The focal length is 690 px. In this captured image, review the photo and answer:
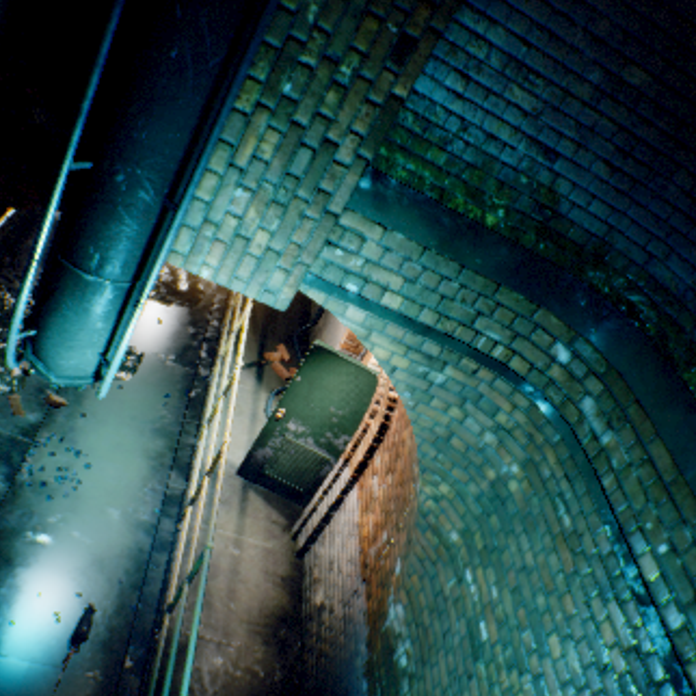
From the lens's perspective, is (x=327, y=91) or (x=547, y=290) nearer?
(x=327, y=91)

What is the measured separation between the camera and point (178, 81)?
285 cm

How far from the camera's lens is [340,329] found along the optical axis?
9802 mm

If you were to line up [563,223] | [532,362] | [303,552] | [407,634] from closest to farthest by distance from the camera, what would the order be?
[563,223], [532,362], [407,634], [303,552]

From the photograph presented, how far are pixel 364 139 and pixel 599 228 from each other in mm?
1468

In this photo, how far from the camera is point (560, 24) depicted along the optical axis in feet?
10.9

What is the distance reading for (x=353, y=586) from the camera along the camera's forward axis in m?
6.24

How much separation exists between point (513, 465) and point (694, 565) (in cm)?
154

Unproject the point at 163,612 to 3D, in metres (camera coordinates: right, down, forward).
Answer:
(-1.69, 2.44, 6.48)

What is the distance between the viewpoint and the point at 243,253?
386 centimetres

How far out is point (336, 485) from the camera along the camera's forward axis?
733 cm

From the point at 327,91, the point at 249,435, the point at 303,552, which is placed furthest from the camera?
the point at 249,435

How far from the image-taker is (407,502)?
559cm

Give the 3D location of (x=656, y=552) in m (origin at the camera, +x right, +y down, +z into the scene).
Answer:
(1.52, 1.00, 3.32)

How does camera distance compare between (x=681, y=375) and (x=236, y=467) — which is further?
(x=236, y=467)

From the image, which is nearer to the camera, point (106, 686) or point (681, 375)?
point (681, 375)

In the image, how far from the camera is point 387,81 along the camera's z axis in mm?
3341

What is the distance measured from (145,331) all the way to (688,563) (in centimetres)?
932

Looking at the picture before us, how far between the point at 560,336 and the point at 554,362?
0.18m

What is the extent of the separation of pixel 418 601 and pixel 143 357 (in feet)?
22.2

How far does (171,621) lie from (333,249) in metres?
4.23

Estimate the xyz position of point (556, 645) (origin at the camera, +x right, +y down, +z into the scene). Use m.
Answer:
(1.14, 1.61, 3.70)

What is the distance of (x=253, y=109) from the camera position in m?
3.41
